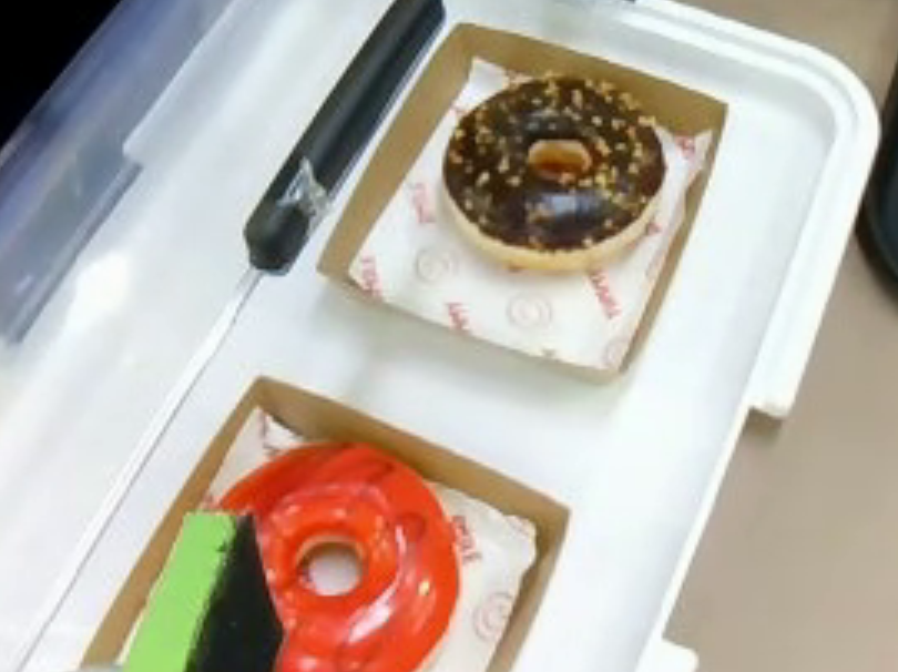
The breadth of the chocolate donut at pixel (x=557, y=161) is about 9.2 cm.
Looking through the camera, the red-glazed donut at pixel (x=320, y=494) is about 41.1 cm away.
